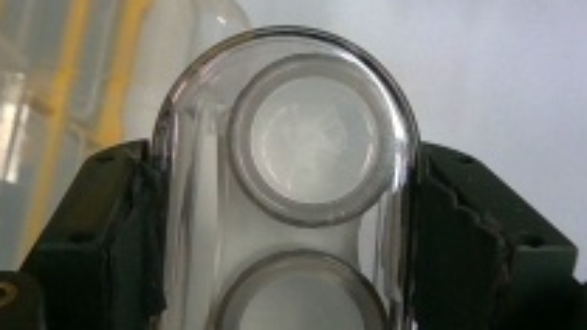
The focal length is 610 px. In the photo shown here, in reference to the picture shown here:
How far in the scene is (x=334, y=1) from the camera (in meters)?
0.448

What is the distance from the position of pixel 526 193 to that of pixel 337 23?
17.4 cm

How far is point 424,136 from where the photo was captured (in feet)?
1.434

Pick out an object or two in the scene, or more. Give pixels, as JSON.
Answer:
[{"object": "small clear oval case", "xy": [286, 235]}]

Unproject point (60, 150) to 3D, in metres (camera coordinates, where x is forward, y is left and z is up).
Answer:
(0.296, 0.117, 0.007)

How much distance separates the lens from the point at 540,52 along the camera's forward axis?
17.89 inches

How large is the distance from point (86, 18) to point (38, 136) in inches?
5.13

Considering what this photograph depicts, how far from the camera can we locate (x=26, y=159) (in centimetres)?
25.9

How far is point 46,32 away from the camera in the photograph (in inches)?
6.90

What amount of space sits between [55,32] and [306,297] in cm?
12.9

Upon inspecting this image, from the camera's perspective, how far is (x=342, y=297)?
8.6 centimetres

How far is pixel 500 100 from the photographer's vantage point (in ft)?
1.462

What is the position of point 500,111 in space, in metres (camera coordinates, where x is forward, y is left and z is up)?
(0.444, -0.142, 0.037)

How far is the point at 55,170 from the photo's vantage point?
29.3 cm
